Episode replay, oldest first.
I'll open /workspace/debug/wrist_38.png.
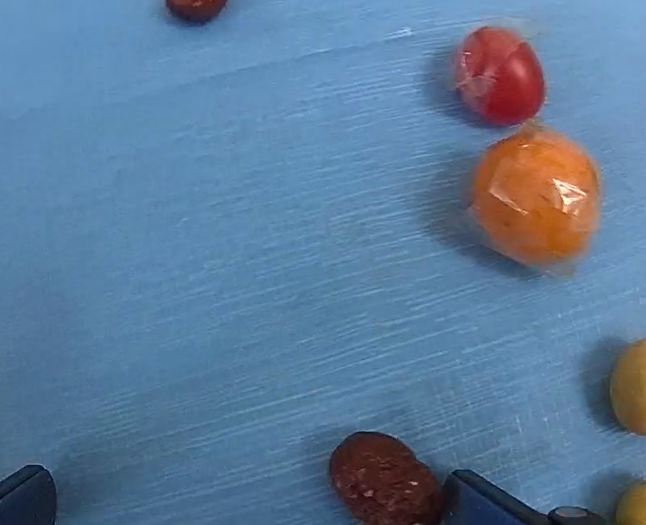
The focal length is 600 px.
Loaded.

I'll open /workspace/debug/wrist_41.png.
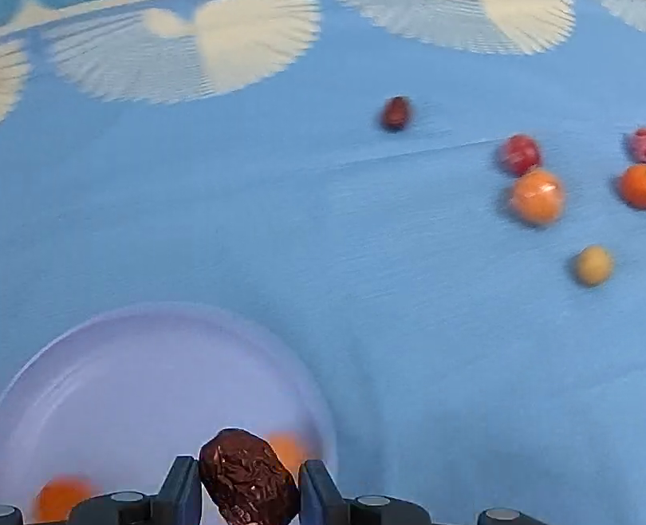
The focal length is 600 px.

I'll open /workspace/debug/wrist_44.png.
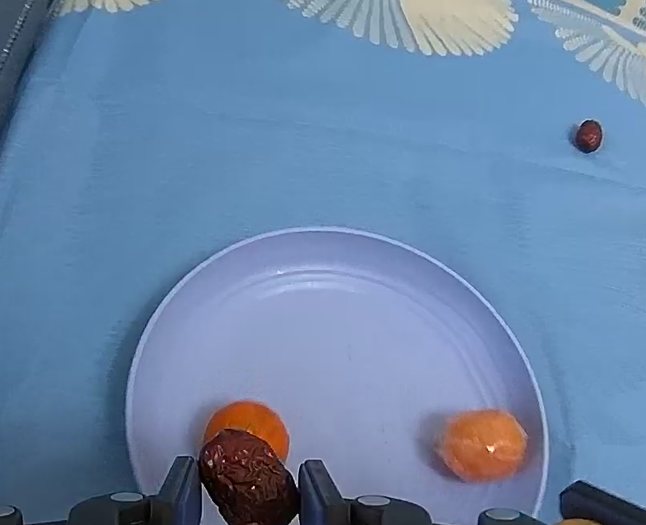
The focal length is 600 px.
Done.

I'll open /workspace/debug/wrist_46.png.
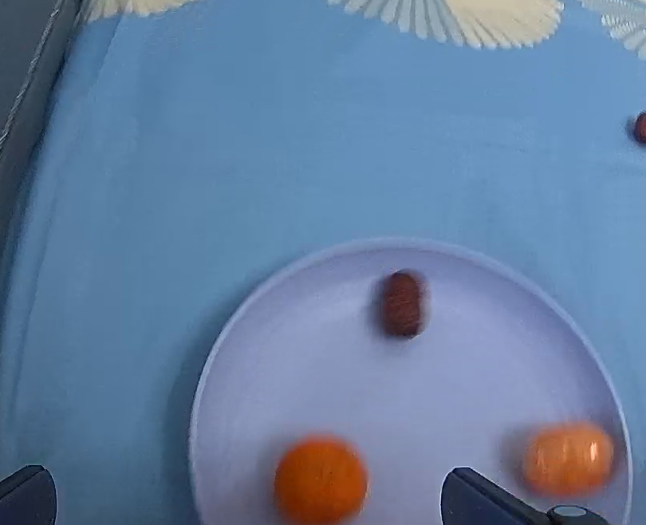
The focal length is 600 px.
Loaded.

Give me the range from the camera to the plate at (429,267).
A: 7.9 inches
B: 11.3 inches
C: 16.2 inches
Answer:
B
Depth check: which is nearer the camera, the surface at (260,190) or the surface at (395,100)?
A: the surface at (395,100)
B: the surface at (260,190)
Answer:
B
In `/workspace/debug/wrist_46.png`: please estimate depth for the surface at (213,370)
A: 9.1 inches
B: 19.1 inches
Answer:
A
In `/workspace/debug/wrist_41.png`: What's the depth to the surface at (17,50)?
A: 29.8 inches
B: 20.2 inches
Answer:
B
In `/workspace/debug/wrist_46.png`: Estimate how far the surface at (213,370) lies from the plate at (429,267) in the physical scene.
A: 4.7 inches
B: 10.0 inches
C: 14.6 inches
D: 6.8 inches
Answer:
A
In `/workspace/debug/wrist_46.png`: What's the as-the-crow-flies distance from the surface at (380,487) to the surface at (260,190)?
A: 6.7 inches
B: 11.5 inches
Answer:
A
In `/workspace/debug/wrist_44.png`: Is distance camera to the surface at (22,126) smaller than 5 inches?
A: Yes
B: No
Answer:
B
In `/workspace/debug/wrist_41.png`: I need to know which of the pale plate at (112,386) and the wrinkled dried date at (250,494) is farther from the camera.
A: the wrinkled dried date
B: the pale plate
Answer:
B
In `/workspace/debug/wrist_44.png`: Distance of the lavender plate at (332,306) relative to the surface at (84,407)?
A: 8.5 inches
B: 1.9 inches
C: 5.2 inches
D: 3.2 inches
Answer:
C
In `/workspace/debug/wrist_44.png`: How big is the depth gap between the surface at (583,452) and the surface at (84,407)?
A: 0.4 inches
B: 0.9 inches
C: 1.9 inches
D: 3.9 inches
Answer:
C
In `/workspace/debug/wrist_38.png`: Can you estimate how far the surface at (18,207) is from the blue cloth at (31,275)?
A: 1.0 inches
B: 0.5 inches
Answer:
A
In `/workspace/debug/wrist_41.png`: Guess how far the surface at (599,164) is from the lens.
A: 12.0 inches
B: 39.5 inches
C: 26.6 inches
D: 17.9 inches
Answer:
D
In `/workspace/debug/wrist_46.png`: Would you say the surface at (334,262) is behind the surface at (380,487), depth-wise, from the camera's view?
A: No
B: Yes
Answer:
B
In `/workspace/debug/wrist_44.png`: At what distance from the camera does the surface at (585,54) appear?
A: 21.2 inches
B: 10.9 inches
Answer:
A
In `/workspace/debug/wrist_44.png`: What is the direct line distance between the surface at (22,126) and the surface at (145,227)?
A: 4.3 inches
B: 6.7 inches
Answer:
A
